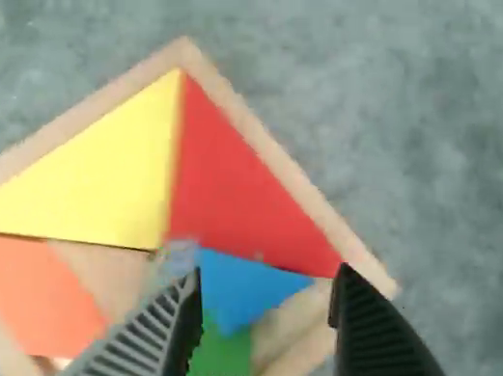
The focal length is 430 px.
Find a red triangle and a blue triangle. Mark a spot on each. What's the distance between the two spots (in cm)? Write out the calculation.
Red triangle: at (230, 204), depth ≈ 15.2 cm
Blue triangle: at (240, 288), depth ≈ 14.0 cm
Offset across the image ≈ 2.8 cm
Depth offset = 15.2 - 14.0 = 1.2 cm
Total distance = √(offset across the image² + depth offset²) = √(2.8² + 1.2²) = 3.0 cm
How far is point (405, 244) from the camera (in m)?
0.166
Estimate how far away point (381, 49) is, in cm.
17.8
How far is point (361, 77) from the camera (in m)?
0.176
